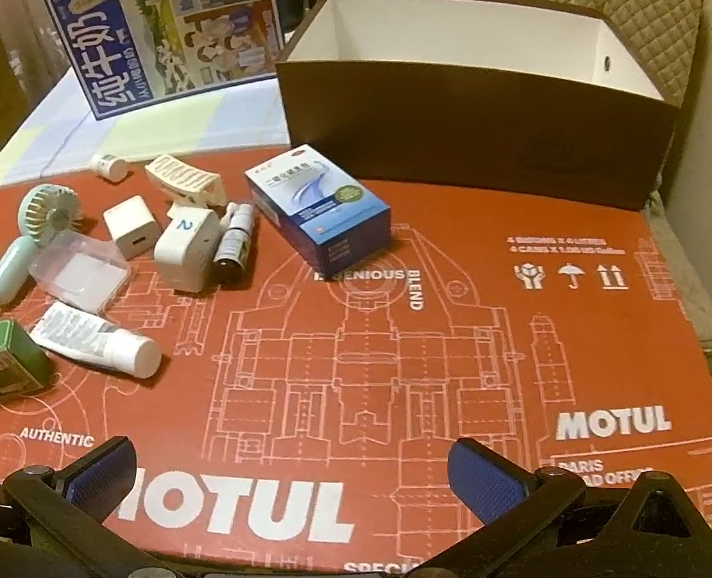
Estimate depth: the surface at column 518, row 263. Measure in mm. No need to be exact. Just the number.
363
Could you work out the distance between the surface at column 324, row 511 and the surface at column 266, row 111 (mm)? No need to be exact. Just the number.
445
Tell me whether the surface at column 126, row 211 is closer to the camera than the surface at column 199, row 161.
yes
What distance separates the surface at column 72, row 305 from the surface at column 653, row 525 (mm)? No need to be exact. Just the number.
412
